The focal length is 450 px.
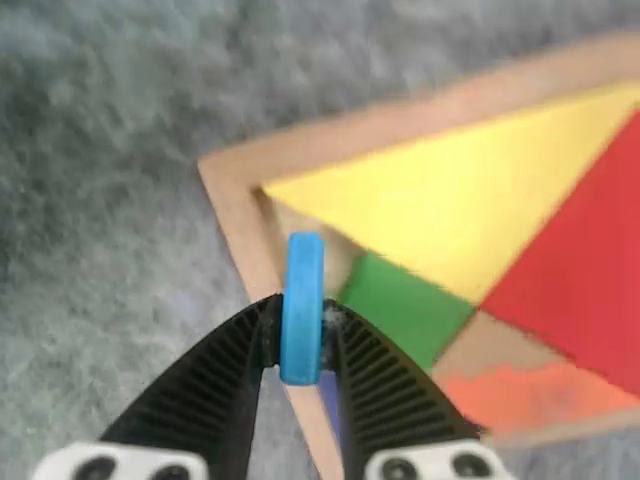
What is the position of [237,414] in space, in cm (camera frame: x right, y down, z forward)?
(-1.5, 3.4, 8.7)

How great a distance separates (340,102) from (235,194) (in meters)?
0.04

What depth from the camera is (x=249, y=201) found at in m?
0.12

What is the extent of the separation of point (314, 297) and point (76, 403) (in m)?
0.11

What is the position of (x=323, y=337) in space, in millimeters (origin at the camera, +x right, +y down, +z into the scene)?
(2, 26, 116)

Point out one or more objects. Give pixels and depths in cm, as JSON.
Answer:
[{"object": "tray", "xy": [238, 241], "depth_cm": 13.0}]

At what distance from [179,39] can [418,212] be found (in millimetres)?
77

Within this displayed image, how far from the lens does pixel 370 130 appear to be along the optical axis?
0.12 metres

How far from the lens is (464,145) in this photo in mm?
118

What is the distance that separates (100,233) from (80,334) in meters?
0.04

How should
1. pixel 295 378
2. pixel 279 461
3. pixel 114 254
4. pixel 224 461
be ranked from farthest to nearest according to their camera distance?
pixel 279 461, pixel 114 254, pixel 295 378, pixel 224 461

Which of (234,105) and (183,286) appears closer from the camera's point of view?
(234,105)

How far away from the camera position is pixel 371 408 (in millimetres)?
88

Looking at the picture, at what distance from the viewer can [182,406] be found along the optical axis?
0.09 meters

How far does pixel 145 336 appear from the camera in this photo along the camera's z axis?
15.1cm

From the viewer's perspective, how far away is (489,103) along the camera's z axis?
114 mm

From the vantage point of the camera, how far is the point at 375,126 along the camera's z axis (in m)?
0.12

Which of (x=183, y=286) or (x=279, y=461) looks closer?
(x=183, y=286)
